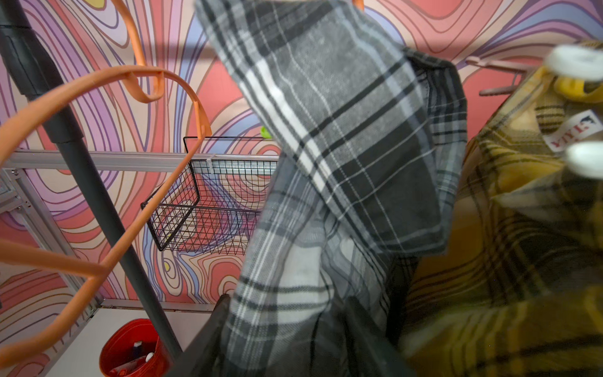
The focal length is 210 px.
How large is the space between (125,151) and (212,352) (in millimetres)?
555

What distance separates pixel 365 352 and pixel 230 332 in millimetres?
41

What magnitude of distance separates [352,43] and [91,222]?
0.75 metres

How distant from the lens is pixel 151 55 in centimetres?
39.3

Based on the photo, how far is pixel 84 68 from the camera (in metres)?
0.40

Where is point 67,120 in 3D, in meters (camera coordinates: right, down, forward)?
(-0.235, -0.067, 0.222)

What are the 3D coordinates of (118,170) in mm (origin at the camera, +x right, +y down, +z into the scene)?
(-375, -37, 457)

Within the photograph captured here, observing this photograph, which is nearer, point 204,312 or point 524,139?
point 524,139

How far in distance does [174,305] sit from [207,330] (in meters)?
0.77

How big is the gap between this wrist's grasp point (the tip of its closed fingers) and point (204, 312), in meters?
0.69

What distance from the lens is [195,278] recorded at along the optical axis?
643 mm

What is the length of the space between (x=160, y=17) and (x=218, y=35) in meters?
0.43

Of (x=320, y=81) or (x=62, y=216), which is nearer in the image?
(x=320, y=81)

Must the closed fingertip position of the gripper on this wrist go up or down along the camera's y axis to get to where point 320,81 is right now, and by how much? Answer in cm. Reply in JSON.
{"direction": "up", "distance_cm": 8.5}

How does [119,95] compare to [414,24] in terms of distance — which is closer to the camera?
[414,24]

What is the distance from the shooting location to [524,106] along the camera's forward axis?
169mm

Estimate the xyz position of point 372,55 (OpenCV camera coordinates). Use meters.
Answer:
(0.027, -0.040, 0.069)

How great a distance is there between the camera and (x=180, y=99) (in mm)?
425

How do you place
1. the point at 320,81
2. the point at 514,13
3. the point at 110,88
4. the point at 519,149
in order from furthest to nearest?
1. the point at 110,88
2. the point at 514,13
3. the point at 519,149
4. the point at 320,81

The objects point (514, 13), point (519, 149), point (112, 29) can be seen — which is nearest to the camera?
point (519, 149)

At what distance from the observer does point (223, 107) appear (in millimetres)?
428

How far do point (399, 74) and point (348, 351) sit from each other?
0.09 metres

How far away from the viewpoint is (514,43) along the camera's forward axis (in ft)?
1.14

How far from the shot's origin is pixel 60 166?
1.501ft

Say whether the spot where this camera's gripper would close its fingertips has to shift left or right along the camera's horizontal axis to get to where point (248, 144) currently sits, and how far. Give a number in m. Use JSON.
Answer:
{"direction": "left", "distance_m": 0.093}

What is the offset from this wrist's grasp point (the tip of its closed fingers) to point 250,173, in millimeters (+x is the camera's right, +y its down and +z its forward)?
(-86, -80, 346)

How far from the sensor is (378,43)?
2.73 inches
